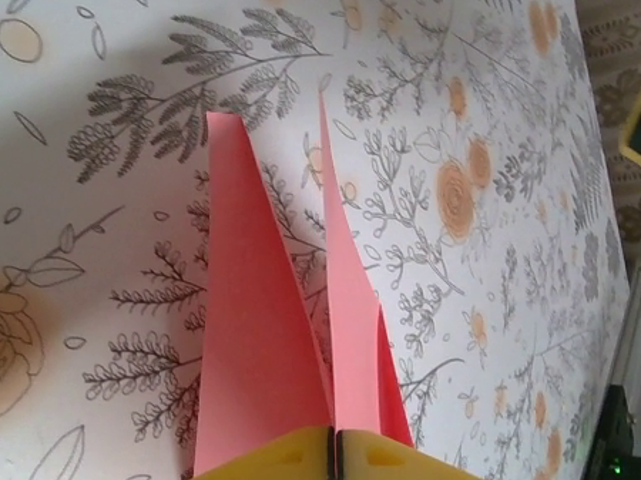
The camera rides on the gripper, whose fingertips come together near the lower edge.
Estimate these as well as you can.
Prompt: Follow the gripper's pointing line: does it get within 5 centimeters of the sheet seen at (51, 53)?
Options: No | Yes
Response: No

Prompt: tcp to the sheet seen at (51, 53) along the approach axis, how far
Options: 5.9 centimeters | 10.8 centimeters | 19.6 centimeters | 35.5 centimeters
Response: 5.9 centimeters

